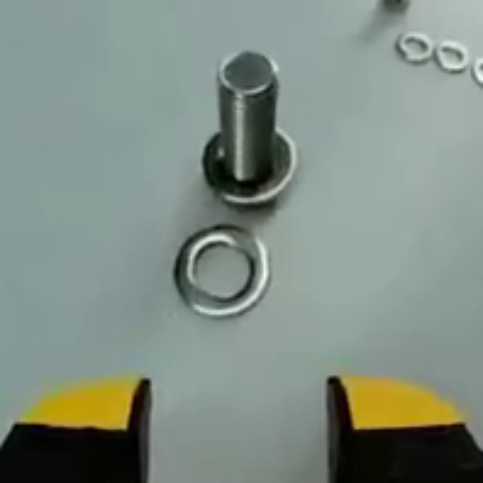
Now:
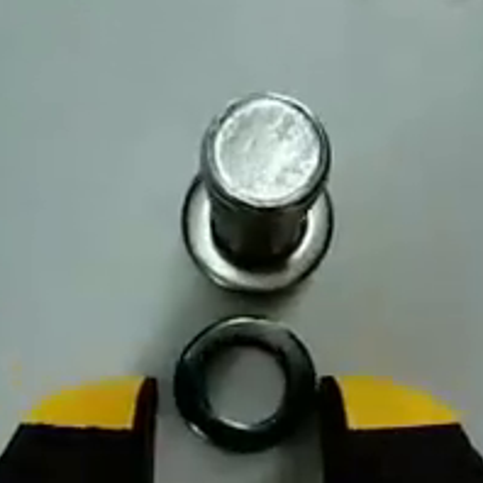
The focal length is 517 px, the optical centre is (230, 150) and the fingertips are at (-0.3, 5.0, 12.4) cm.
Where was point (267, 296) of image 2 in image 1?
[247, 218]
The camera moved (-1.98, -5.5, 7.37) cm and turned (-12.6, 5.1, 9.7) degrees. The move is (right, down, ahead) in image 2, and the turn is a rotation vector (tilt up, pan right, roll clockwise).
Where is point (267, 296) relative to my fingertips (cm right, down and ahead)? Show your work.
In image 1: (247, 218)
Lens distortion: small
Corrected for the turn = (247, 218) rotated by (12.6, -5.1, -9.7) degrees = (203, 104)
Shift in y = 104 - 296 = -192 px
Pixels from centre = 104 - 150 = -46 px
Depth = (focal length * move down - pixels from centre * move ahead) / shift = (517 * (-5.5) - (-46) * 7.37) / (-192) = (-2843.5 - (-339.02)) / (-192) = -2504.48 / (-192) = 13.0 cm
Right of the camera = (x - centre x) * depth / focal length = (267 - 230) * 13.0 / 517 = 0.9 cm
Down from the camera = (y - centre y) * depth / focal length = (296 - 150) * 13.0 / 517 = 3.7 cm
From the fingertips = (right, down, depth) - fingertips = (0.9, 3.7, 13.0) - (-0.3, 5.0, 12.4) = (1.2, -1.3, 0.6) cm
Between the fingers? maybe
